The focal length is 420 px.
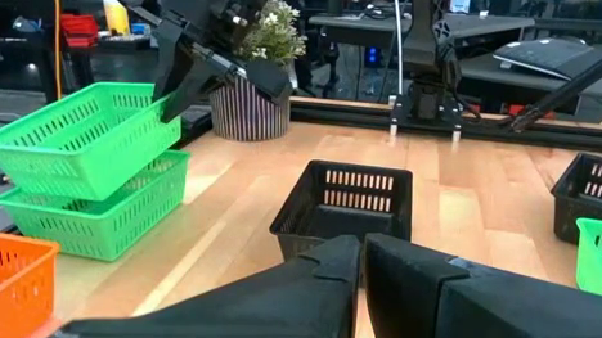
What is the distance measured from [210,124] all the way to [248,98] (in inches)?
4.60

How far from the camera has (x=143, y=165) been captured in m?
0.40

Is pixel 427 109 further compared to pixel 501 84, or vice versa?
pixel 501 84

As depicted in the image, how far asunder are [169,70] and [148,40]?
176.6cm

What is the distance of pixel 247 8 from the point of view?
398mm

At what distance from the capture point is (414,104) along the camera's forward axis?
28.81 inches

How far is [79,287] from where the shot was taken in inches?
14.06

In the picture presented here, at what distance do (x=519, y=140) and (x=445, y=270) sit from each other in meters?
0.71

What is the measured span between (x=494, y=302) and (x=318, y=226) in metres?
0.39

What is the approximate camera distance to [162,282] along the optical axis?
36.4 centimetres

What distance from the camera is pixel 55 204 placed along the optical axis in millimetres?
413

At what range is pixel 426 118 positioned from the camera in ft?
2.37

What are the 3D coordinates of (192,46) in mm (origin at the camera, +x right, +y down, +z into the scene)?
(-100, -113, 396)

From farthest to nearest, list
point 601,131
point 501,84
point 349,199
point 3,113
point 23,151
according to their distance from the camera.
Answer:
point 3,113, point 501,84, point 601,131, point 349,199, point 23,151

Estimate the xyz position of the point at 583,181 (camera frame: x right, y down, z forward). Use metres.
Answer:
(0.353, 0.016, 0.499)

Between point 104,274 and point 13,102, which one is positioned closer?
point 104,274

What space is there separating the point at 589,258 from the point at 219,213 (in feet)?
1.17

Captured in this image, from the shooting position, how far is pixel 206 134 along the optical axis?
706mm

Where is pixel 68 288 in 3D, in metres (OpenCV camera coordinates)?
(-0.195, 0.101, 0.355)

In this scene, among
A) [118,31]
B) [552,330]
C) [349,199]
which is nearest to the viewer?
[552,330]

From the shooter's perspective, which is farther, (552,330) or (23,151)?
(23,151)

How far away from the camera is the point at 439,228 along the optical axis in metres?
0.44

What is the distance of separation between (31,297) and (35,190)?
0.12 metres
